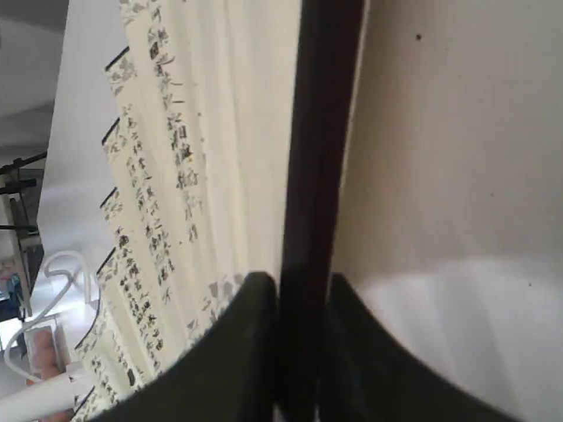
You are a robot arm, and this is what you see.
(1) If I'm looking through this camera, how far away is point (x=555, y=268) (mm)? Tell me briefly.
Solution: Point (x=555, y=268) lies at roughly 112 mm from the camera.
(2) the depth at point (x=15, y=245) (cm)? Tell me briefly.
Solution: Relative to the camera, point (x=15, y=245) sits at a depth of 262.4 cm.
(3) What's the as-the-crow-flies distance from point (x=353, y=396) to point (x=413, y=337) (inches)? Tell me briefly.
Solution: Taking depth into account, point (x=353, y=396) and point (x=413, y=337) are 3.6 in apart.
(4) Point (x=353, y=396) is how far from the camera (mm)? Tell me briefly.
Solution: The estimated depth of point (x=353, y=396) from the camera is 69 mm.
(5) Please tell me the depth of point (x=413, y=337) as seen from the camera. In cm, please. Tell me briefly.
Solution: From the lens, point (x=413, y=337) is about 15.6 cm away.
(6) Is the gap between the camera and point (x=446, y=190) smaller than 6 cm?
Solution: Nope
